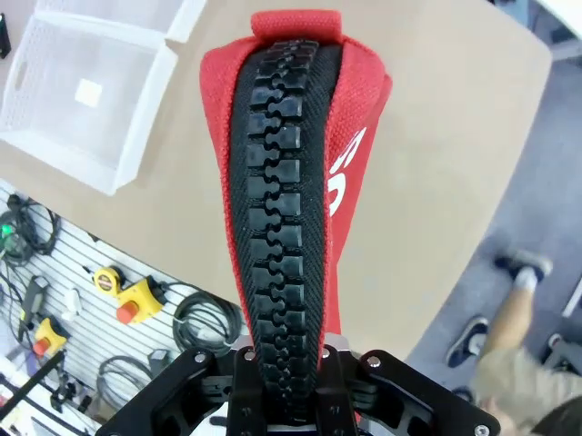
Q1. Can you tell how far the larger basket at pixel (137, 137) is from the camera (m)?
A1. 0.400 meters

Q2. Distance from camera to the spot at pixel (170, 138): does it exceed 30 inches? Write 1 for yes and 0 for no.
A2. 0

